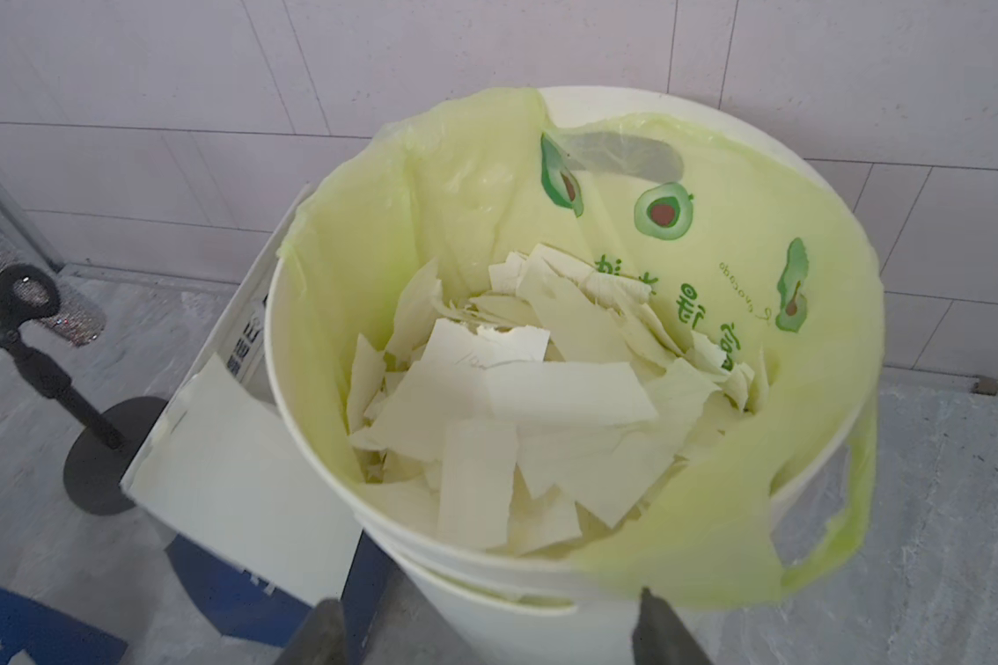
Sideways adjustment for the torn white paper receipts located at (519, 423) (cm)?
Answer: right by 1.4 centimetres
Would a 10 centimetres advance of the TCP along its approach vector fall short of the torn white paper receipts located at (519, 423)? (Y/N)
Answer: Y
